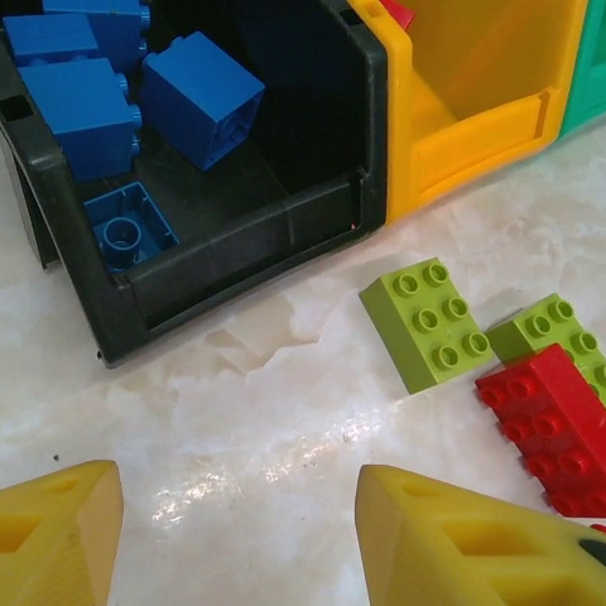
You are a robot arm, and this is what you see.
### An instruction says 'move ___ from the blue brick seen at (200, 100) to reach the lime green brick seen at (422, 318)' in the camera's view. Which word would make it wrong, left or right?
Left

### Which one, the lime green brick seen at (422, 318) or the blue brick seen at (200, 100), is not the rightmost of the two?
The blue brick

